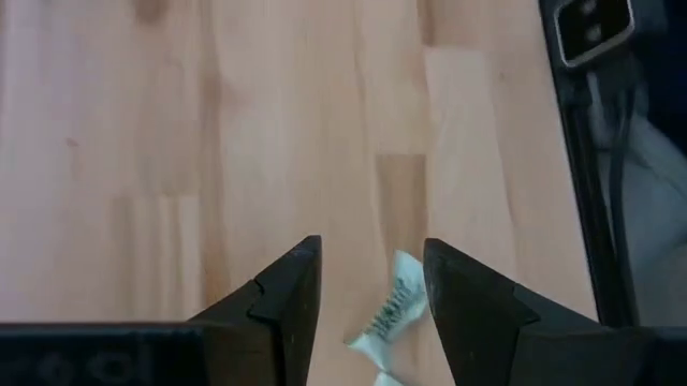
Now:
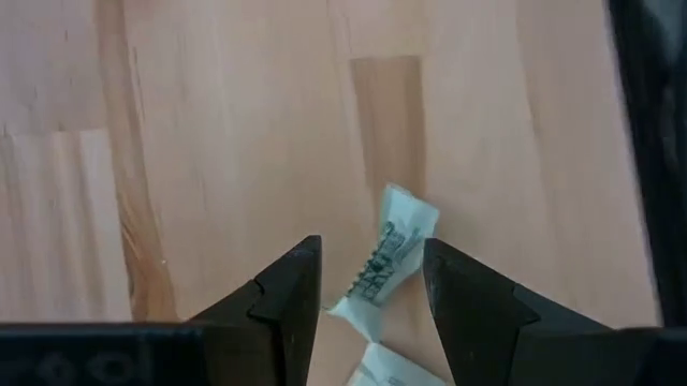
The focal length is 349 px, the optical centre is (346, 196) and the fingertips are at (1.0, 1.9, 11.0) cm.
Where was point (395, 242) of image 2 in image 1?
[403, 294]
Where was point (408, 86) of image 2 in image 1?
[416, 176]
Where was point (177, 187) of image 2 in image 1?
[245, 245]
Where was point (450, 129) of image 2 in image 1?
[446, 209]
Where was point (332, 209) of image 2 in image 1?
[356, 268]
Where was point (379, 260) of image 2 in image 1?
[390, 306]
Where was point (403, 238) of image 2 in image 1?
[409, 291]
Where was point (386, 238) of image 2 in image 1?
[397, 291]
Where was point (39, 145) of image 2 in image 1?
[150, 204]
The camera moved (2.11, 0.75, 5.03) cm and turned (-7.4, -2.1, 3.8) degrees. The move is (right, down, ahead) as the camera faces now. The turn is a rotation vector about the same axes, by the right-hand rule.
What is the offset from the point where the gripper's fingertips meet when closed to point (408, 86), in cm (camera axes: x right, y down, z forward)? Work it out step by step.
Match in image 1: (416, 176)
Lens distortion: small
With the camera's turn undone = (416, 176) rotated by (7.4, 2.1, -3.8) degrees = (428, 125)
Shift in y = 125 - 86 = 39 px
Pixels from centre = 125 - 196 = -71 px
Depth = (focal length * move down - pixels from centre * move ahead) / shift = (349 * 0.75 - (-71) * 5.03) / 39 = (261.75 - (-357.13)) / 39 = 618.88 / 39 = 15.9 cm
Right of the camera = (x - centre x) * depth / focal length = (408 - 346) * 15.9 / 349 = 2.8 cm
Down from the camera = (y - centre y) * depth / focal length = (86 - 196) * 15.9 / 349 = -5.0 cm
From the fingertips = (right, down, depth) - fingertips = (2.8, -5.0, 15.9) - (1.0, 1.9, 11.0) = (1.8, -6.9, 4.9) cm
Between the fingers? no
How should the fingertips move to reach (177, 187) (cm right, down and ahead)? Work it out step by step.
Match in image 1: (245, 245)
Lens distortion: small
With the camera's turn undone = (245, 245) rotated by (7.4, 2.1, -3.8) degrees = (262, 205)
Shift in x = 262 - 177 = 85 px
Pixels from centre = 262 - 346 = -84 px
Depth = (focal length * move right - pixels from centre * move ahead) / shift = (349 * 2.11 - (-84) * 5.03) / 85 = (736.39 - (-422.52)) / 85 = 1158.91 / 85 = 13.6 cm
Right of the camera = (x - centre x) * depth / focal length = (177 - 346) * 13.6 / 349 = -6.6 cm
Down from the camera = (y - centre y) * depth / focal length = (187 - 196) * 13.6 / 349 = -0.4 cm
From the fingertips = (right, down, depth) - fingertips = (-6.6, -0.4, 13.6) - (1.0, 1.9, 11.0) = (-7.6, -2.3, 2.6) cm
Between the fingers? no
